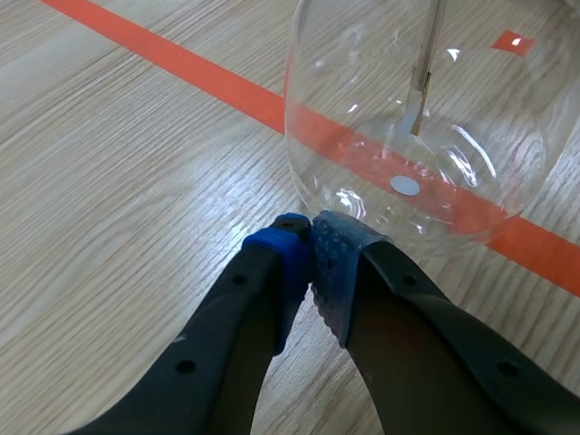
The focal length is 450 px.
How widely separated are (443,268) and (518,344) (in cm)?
3.4

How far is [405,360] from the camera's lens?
0.085 meters

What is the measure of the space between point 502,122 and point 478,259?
7.6cm

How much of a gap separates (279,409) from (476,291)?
79 mm

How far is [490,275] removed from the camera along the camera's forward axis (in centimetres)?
16.2

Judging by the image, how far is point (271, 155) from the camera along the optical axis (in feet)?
0.671

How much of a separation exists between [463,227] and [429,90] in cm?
8.2

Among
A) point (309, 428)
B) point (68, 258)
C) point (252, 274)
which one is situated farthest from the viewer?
point (68, 258)

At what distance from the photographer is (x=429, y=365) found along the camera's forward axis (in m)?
0.077

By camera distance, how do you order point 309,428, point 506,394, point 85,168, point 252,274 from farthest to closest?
1. point 85,168
2. point 309,428
3. point 252,274
4. point 506,394

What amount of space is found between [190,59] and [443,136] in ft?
0.478

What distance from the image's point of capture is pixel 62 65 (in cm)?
26.1

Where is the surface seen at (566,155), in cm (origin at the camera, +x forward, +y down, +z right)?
(19.1, -2.7, 11.7)

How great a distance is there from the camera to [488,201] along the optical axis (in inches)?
7.08

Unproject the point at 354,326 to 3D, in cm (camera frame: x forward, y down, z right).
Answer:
(10.8, 2.6, 1.6)

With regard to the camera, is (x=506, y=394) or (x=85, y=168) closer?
(x=506, y=394)

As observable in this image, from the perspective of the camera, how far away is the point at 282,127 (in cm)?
21.5

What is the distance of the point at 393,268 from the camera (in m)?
0.094

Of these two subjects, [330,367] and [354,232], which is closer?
[354,232]

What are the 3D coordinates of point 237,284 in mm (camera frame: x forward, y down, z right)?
(91, 14, -11)

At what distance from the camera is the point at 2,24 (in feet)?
0.970

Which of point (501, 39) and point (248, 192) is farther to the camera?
point (501, 39)
